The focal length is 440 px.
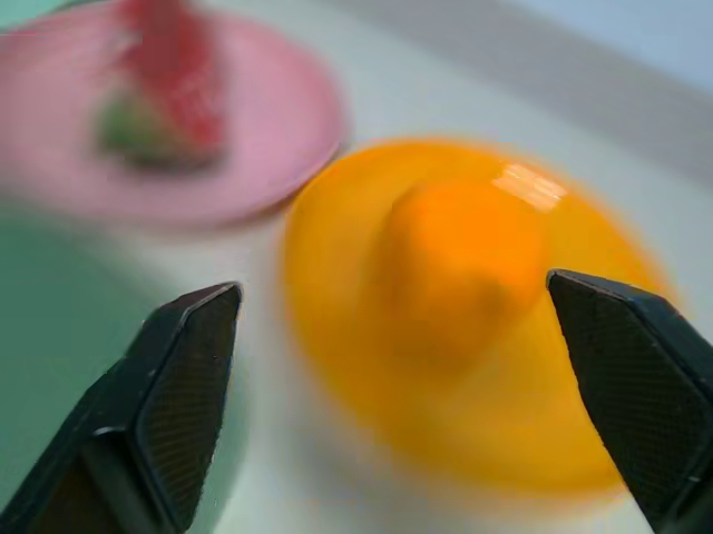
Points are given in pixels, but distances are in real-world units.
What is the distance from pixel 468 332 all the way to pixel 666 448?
130 mm

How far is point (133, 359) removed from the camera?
6.5 centimetres

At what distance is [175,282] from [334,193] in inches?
3.59

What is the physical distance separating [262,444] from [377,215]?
0.129 m

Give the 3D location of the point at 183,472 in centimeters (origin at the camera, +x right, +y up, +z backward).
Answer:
(-2.6, -3.2, -6.7)

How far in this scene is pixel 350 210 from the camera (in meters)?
0.235

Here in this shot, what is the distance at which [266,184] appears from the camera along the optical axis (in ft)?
0.784

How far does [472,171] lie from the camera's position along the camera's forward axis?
272mm

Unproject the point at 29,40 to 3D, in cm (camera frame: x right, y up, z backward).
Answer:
(-18.4, 12.9, -24.9)

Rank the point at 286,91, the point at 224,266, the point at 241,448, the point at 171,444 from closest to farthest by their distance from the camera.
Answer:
the point at 171,444 → the point at 241,448 → the point at 224,266 → the point at 286,91

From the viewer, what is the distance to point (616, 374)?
76 millimetres

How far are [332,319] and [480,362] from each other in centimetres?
6.7

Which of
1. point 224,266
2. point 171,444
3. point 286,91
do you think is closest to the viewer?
point 171,444

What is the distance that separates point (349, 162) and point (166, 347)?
0.195m

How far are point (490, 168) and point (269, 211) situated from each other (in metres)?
0.140

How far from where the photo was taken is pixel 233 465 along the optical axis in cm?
16.1

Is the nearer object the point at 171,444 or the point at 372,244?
the point at 171,444

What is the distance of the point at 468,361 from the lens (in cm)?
19.1

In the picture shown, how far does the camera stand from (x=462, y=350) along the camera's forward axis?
7.59 inches

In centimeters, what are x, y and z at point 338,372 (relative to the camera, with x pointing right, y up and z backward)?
(-0.5, -4.3, -18.0)

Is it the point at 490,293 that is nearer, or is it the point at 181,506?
the point at 181,506

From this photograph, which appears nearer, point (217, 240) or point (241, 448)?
point (241, 448)

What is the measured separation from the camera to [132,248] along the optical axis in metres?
0.203
